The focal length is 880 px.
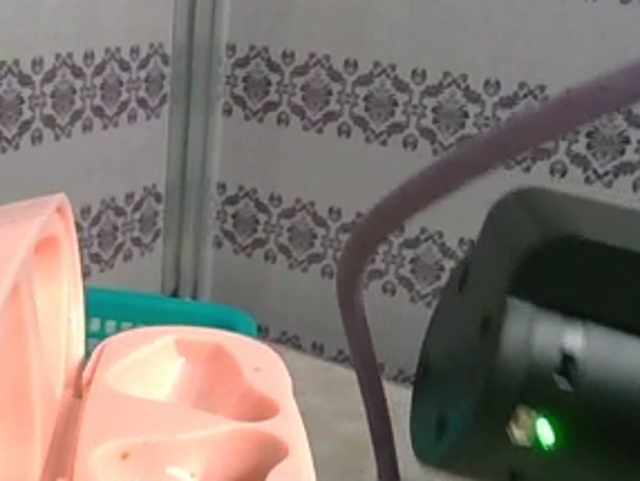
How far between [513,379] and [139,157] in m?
0.644

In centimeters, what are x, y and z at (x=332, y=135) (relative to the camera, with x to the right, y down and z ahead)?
(0.9, -9.3, 78.5)

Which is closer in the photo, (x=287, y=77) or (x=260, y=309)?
(x=287, y=77)

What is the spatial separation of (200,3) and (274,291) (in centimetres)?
27.9

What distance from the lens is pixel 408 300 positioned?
2.605ft

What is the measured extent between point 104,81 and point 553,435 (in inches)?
23.81

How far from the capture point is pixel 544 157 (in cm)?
71.4

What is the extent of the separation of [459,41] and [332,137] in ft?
0.452

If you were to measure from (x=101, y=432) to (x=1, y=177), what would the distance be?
0.612 meters

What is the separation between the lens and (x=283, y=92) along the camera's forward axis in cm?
79.6

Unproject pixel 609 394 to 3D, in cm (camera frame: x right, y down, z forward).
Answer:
(5.9, 3.2, 19.4)

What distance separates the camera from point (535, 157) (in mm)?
716

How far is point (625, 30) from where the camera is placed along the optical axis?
665 millimetres

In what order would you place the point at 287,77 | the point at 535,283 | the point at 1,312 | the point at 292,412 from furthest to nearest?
the point at 287,77, the point at 535,283, the point at 292,412, the point at 1,312

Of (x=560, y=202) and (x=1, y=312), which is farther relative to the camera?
(x=560, y=202)

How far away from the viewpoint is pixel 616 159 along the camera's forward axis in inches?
27.21

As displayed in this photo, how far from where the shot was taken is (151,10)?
75.8cm

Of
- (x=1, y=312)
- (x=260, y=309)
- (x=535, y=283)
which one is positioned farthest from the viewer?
(x=260, y=309)

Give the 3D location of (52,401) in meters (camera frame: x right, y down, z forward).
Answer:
(-0.025, 0.015, 0.079)

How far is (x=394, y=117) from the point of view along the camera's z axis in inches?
29.76

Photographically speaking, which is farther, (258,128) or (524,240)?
(258,128)

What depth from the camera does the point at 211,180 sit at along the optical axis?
0.846 meters

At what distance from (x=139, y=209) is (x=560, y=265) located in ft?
2.159
